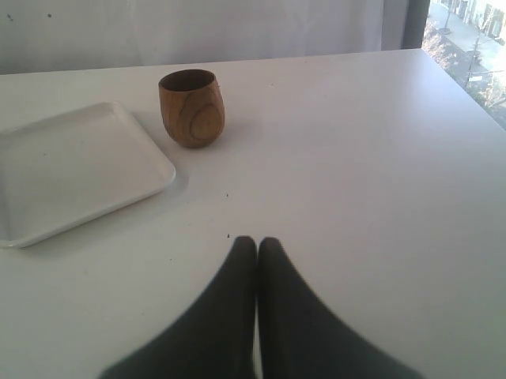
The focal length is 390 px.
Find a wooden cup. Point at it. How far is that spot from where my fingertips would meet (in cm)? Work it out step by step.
Where the fingertips would meet: pixel (257, 280), depth ~ 12.0 cm
Wooden cup: pixel (191, 106), depth ~ 46.7 cm
Ahead = object depth - fingertip depth = 46.7 - 12.0 = 34.7 cm
Right of the fingertips ~ -7.4 cm
Down from the fingertips ~ -11.1 cm
Distance = sqrt(ahead**2 + right**2 + down**2) = sqrt(34.7**2 + (-7.4)**2 + (-11.1)**2) = 37.2 cm
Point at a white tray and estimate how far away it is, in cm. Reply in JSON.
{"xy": [78, 165], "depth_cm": 48.1}
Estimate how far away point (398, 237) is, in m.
0.345
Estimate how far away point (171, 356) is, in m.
0.060
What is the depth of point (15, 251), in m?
0.366
